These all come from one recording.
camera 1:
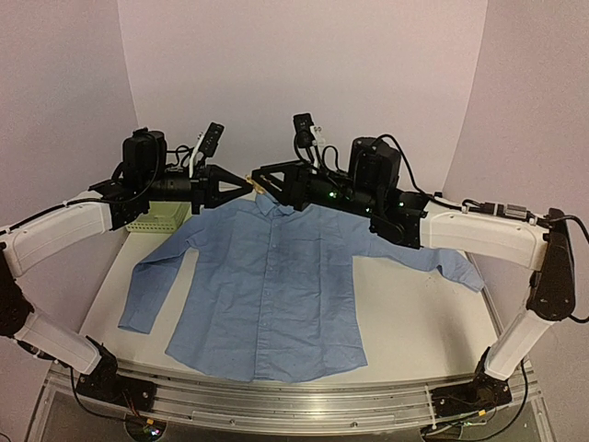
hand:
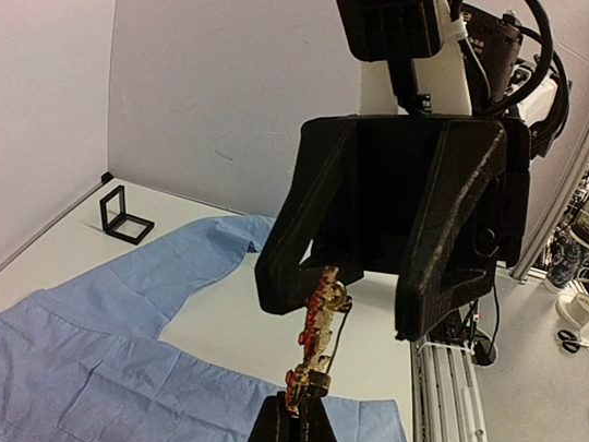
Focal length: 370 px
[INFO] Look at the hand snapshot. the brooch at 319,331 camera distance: 9.6 centimetres.
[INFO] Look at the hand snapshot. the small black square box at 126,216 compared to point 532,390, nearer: Point 532,390.
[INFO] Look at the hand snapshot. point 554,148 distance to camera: 64.9 centimetres.
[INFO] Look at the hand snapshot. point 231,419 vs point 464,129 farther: Point 231,419.
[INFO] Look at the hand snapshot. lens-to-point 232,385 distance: 45.3 centimetres.
